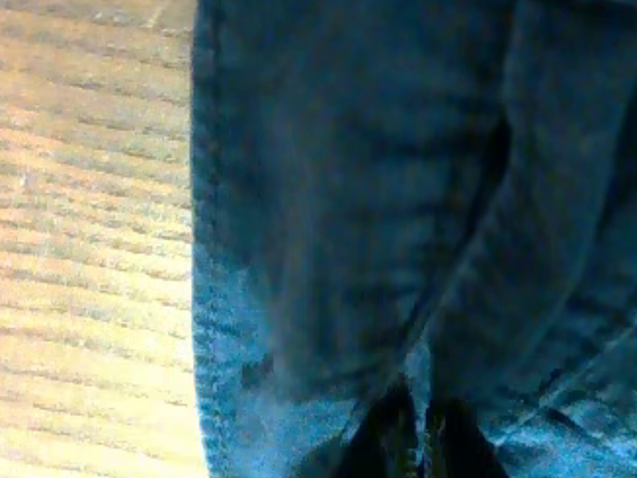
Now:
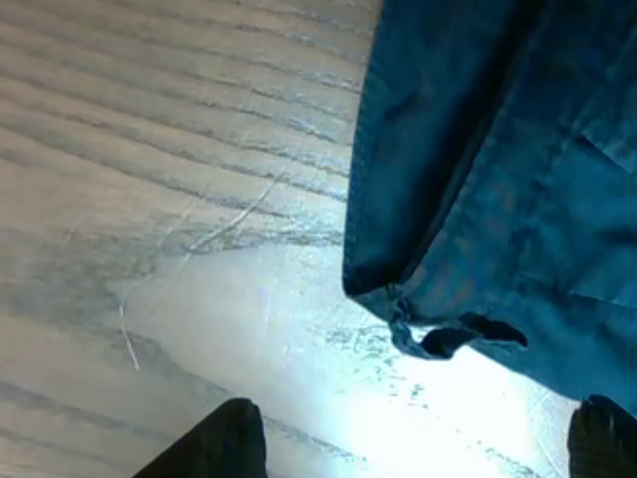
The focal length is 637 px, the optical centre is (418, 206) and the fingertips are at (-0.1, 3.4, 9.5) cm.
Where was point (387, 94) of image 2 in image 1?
[239, 348]
